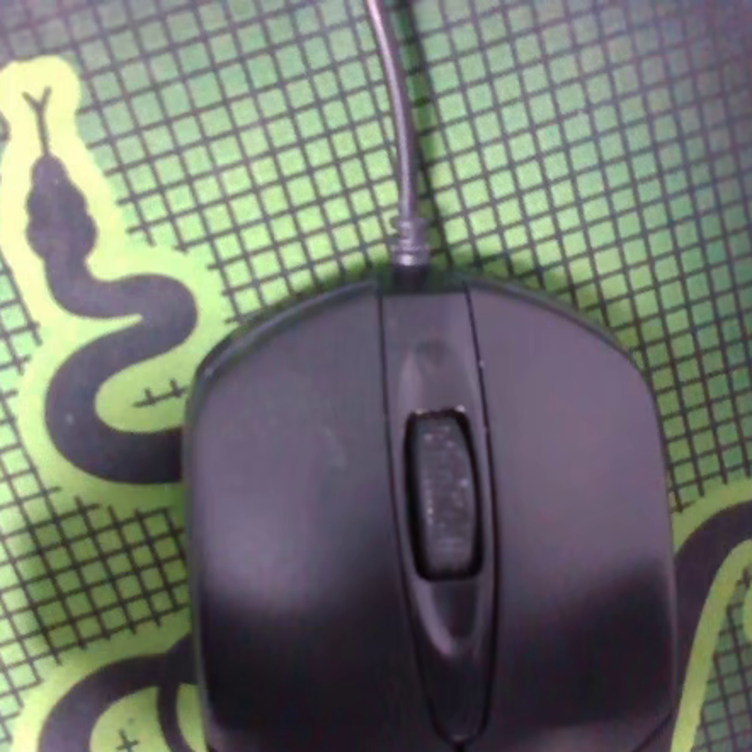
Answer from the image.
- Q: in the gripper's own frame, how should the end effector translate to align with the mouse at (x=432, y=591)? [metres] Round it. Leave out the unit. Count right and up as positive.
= (+0.01, +0.01)
